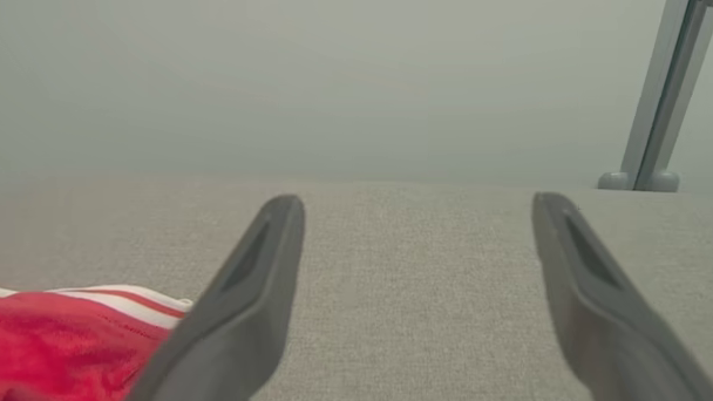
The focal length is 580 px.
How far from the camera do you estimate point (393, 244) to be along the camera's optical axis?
15.24 inches

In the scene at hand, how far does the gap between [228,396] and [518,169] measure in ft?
2.369

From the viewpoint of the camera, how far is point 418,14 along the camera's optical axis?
25.84 inches

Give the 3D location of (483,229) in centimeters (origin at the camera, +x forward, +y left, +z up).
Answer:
(40.4, -9.1, -2.1)

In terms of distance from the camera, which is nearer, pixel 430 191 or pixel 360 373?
pixel 360 373

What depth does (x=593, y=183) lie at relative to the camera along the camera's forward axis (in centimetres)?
77.0

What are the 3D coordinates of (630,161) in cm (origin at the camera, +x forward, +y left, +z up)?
(75.2, -37.8, 5.3)

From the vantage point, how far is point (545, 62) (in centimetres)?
68.1

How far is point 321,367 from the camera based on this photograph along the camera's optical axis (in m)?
0.293

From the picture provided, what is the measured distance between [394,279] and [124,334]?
5.86 inches

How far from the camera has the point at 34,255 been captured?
15.27 inches

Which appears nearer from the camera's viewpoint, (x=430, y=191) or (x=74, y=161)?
(x=430, y=191)

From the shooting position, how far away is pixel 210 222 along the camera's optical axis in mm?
416

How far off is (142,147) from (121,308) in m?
0.516

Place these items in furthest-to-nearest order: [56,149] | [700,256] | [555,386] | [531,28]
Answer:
[56,149]
[531,28]
[700,256]
[555,386]

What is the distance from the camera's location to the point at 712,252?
1.237ft

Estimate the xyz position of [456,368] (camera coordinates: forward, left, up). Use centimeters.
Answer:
(29.0, -5.1, -8.5)

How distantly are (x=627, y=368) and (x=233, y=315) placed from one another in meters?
0.052

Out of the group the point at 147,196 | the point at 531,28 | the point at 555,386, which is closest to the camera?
the point at 555,386

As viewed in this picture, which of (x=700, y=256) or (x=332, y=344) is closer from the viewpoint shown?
(x=332, y=344)

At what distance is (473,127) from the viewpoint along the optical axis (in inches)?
28.63

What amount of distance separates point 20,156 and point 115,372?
589 mm

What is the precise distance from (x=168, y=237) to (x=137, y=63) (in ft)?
1.230
